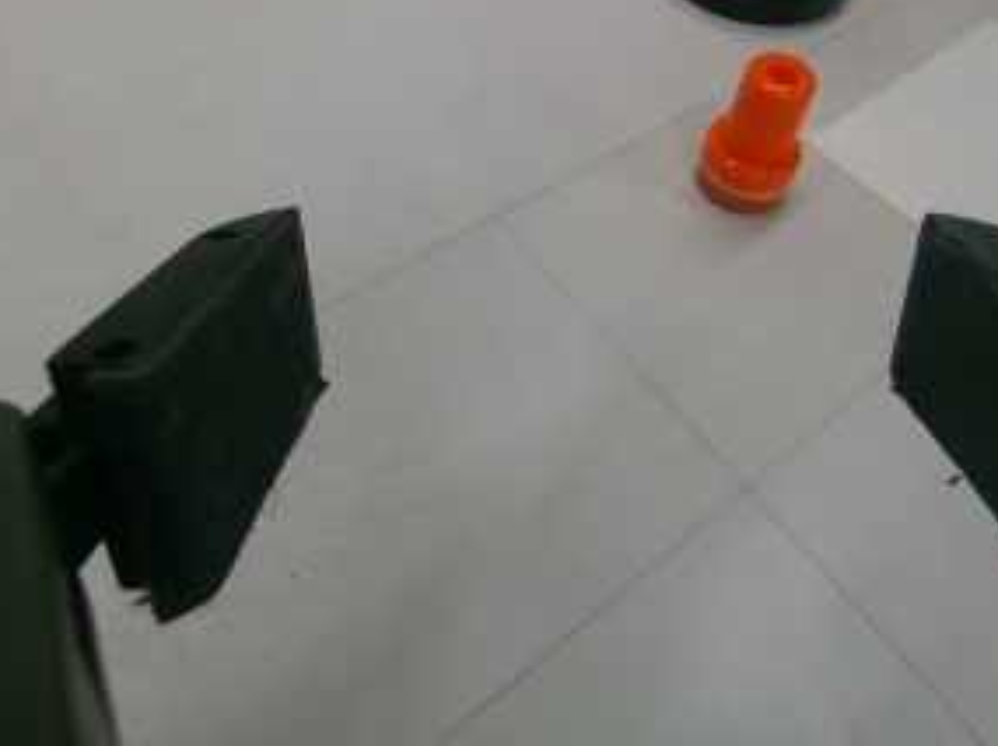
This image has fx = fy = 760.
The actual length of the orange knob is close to 4.0 cm.
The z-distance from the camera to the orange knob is 19.4 cm.
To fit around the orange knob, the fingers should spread 2.4 cm.
